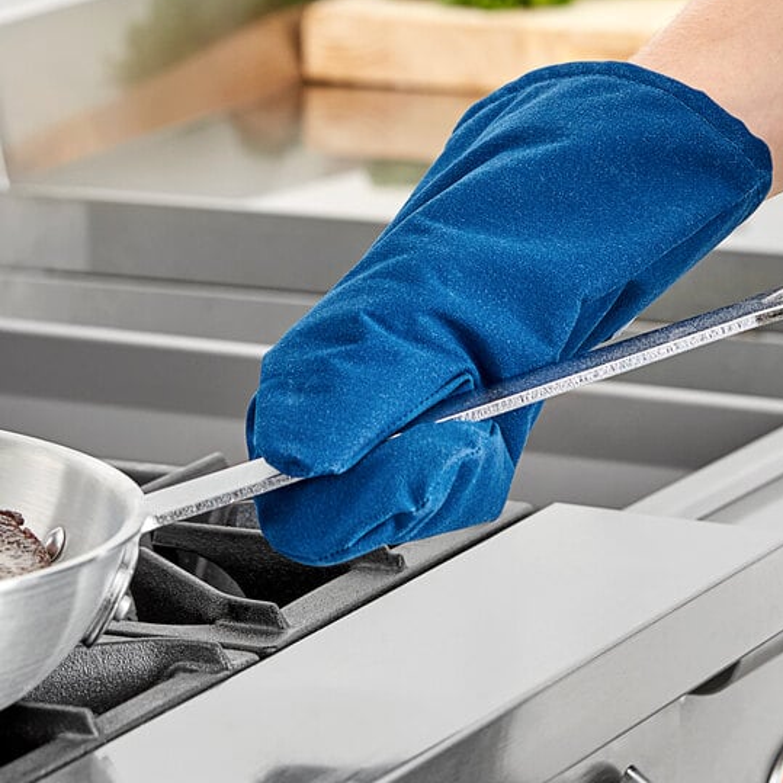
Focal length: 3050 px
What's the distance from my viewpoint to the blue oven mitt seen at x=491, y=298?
1.2 m
